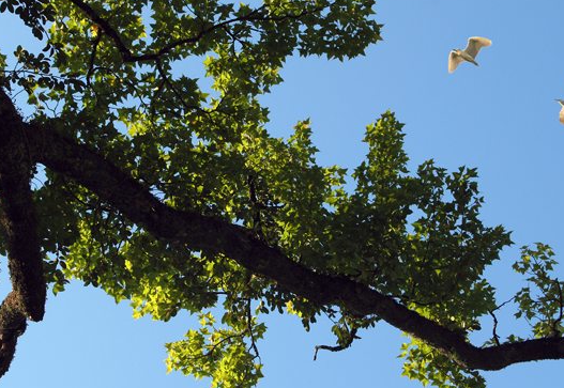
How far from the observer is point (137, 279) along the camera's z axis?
526 inches

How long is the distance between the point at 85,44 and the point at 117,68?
0.88 metres

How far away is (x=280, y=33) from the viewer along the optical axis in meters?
12.1

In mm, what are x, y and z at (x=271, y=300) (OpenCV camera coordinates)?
(-206, 2071, 13380)

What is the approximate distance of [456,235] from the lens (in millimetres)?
12666

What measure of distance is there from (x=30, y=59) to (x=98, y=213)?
2953 mm

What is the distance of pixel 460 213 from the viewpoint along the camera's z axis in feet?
41.5

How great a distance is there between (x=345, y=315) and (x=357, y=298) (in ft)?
4.10

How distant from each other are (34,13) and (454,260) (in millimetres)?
8425

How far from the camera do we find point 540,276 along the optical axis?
43.8 feet

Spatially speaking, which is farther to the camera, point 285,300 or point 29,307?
point 285,300

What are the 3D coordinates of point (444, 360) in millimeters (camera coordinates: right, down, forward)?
(3308, 3393, 14046)

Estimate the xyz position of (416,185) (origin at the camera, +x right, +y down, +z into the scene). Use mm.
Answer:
(2452, -156, 12485)

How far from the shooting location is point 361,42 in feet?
40.3

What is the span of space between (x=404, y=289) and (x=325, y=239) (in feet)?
6.24

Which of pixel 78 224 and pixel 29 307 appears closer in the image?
pixel 29 307

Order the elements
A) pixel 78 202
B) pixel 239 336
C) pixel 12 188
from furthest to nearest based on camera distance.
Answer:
pixel 239 336
pixel 78 202
pixel 12 188

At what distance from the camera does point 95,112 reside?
12.3 meters

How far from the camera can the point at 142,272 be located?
1312 centimetres

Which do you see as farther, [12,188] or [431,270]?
[431,270]

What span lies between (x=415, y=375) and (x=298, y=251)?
425cm

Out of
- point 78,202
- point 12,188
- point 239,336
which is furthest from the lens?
point 239,336

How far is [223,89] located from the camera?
540 inches
